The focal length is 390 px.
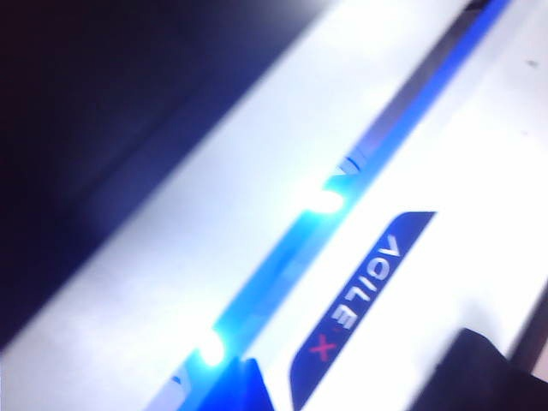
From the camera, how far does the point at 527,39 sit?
0.887 feet

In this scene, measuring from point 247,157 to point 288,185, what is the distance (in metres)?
0.03

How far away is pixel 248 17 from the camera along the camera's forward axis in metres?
0.10

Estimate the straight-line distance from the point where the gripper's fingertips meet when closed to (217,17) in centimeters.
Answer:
8.7

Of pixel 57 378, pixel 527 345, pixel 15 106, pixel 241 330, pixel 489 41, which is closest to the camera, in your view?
pixel 15 106

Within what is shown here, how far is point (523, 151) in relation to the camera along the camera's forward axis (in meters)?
0.28

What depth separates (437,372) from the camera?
0.865 ft

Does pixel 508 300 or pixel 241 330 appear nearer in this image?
pixel 241 330

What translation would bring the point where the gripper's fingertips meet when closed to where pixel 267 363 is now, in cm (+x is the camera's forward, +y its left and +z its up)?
(11.8, -0.2, -4.8)

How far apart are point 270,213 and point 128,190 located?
0.11 meters

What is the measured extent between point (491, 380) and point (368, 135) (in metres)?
0.18

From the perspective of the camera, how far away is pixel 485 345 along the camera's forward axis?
26.2cm

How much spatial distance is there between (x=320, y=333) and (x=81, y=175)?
168mm

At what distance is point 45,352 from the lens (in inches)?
6.39

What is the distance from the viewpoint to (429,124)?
245 millimetres

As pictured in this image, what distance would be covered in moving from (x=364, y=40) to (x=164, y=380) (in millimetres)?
202

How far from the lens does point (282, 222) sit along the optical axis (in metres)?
0.20

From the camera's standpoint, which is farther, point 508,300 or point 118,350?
point 508,300

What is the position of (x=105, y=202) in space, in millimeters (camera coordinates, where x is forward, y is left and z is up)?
(96, 43, 1)

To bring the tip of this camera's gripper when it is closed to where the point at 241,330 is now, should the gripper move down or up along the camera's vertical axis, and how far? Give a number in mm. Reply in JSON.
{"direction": "down", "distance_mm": 27}

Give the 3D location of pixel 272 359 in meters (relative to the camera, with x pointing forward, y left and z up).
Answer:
(0.213, 0.005, -0.084)

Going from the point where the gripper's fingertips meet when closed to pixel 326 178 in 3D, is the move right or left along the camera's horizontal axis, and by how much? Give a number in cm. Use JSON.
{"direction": "right", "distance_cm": 3.4}

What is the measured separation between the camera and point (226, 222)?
0.19 m

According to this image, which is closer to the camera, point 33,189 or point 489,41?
point 33,189

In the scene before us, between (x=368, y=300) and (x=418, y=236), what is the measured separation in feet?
0.17

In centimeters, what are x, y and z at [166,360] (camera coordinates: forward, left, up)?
(18.7, 5.5, -7.3)

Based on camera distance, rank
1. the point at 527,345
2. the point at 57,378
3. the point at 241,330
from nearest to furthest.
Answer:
the point at 57,378, the point at 241,330, the point at 527,345
